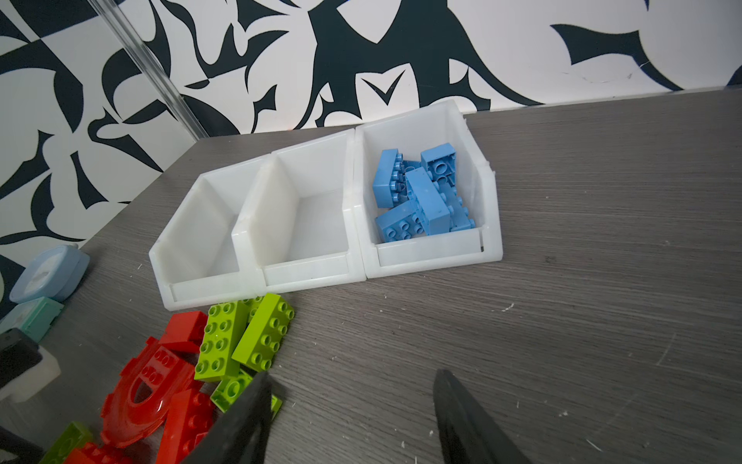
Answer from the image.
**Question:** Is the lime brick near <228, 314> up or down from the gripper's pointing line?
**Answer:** In the gripper's own frame, the vertical direction toward the lime brick near <228, 314> is down.

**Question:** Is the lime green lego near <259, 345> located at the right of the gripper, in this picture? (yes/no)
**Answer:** no

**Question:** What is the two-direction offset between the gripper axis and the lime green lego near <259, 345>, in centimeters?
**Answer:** Move the gripper 8.6 cm left and 10.5 cm down.

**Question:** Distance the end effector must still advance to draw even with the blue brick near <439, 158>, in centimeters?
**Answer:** Estimated 20.7 cm.

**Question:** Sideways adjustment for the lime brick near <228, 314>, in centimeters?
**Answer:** 12.1 cm left, approximately.

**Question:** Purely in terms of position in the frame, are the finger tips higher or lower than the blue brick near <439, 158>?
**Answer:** The finger tips are lower in the frame.

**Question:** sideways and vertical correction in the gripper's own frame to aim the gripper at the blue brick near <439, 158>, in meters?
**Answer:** The sideways and vertical offset from the gripper's axis to the blue brick near <439, 158> is 0.089 m right and 0.032 m up.

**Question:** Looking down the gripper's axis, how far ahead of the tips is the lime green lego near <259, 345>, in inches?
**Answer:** That'd be 4.3 in.

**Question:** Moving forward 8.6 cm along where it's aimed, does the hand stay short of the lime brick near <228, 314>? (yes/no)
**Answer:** yes

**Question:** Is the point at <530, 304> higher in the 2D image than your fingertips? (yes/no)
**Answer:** Yes.

